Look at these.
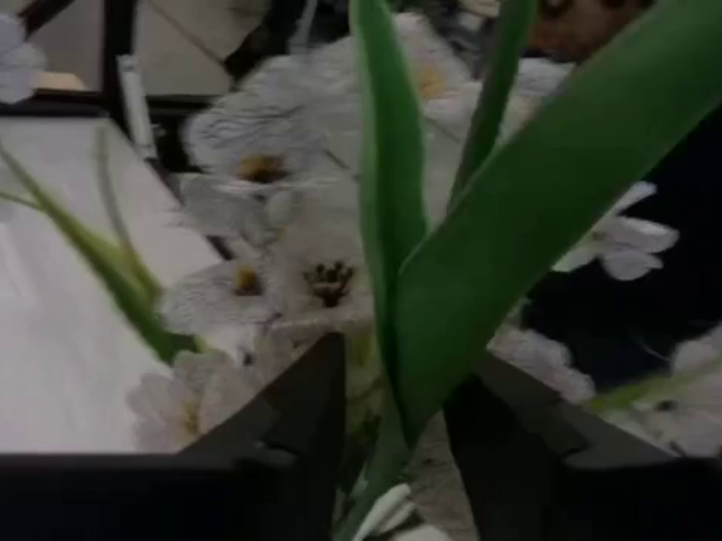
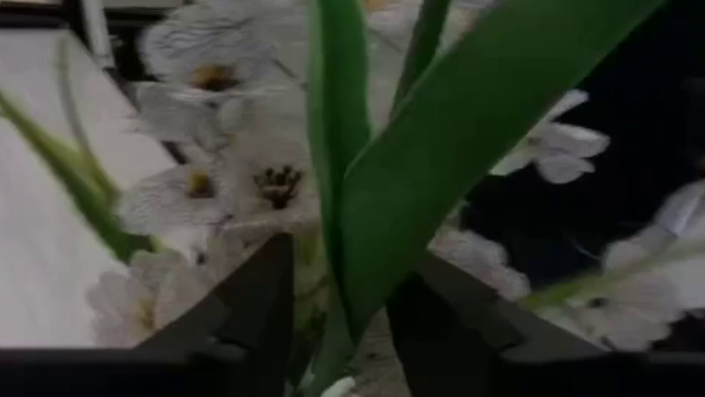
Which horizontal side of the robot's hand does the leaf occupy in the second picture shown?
Right
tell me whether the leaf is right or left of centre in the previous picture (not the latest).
Right
